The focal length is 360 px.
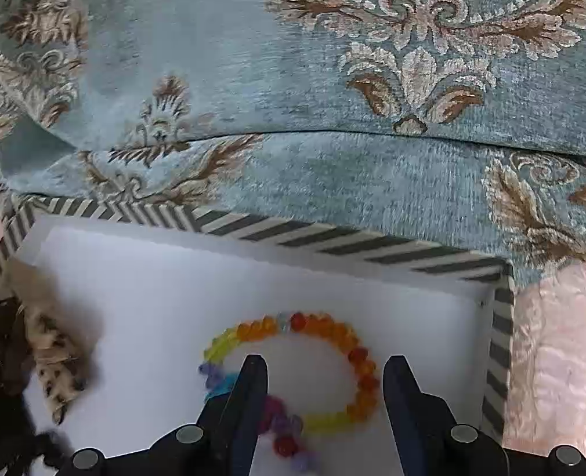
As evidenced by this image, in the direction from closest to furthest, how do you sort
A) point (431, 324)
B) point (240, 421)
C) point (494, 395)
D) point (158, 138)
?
point (240, 421) → point (494, 395) → point (431, 324) → point (158, 138)

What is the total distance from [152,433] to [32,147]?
0.32 metres

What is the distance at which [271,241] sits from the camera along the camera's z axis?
0.554 feet

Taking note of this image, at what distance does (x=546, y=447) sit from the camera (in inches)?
3.60

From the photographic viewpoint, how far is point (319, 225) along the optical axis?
5.85 inches

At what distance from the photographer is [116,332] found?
0.18m

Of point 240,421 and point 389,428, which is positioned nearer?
point 240,421

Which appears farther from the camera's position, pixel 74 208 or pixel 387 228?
pixel 74 208

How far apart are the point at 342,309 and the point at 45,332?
15.5 centimetres

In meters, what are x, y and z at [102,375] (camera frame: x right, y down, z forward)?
(-0.107, 0.072, 0.167)

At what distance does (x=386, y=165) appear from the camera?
19.3cm

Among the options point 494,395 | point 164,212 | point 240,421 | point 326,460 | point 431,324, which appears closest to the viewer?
point 240,421

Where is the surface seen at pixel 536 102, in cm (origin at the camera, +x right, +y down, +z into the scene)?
(12.9, -7.8, 15.1)

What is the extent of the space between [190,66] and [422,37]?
14.4 cm

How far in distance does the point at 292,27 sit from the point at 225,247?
12.8 cm

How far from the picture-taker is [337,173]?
197 millimetres

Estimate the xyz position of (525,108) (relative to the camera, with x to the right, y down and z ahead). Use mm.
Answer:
(123, -75, 156)

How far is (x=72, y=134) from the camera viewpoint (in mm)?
281

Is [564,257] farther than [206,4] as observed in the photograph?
No

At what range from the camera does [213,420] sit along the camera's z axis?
0.266 feet

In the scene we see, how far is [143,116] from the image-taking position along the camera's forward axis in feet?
0.81

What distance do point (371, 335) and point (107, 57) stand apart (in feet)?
0.90

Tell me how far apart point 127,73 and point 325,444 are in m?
0.28
